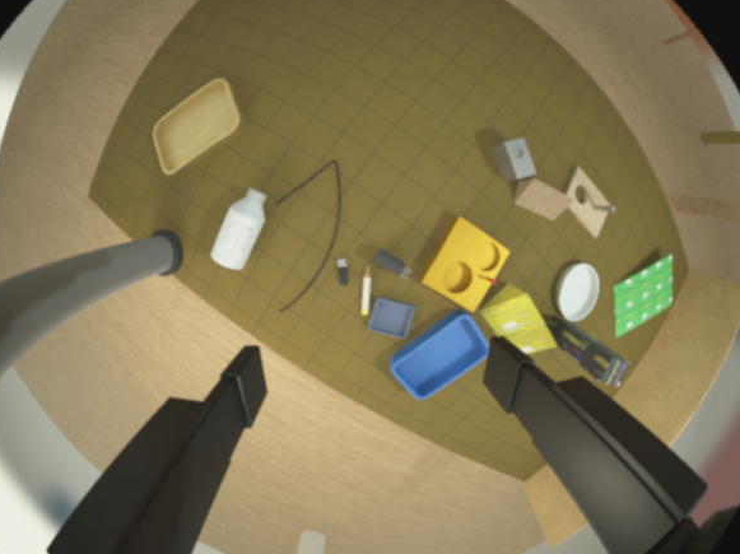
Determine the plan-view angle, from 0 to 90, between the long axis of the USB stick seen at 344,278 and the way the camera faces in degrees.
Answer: 3
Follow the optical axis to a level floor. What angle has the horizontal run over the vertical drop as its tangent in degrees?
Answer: 13
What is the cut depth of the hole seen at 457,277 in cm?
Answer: 1.7
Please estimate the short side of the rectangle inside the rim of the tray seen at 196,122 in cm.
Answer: 11.3
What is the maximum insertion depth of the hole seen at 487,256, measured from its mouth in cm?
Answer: 1.0
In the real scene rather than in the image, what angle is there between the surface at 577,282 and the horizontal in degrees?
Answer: 0
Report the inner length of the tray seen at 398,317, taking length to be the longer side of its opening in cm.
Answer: 6.0
